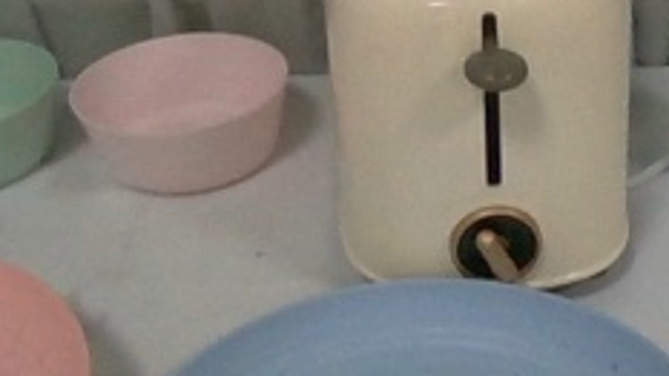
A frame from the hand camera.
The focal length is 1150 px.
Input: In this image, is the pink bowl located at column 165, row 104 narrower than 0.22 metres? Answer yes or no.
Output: yes
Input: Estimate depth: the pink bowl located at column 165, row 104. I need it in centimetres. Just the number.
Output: 68
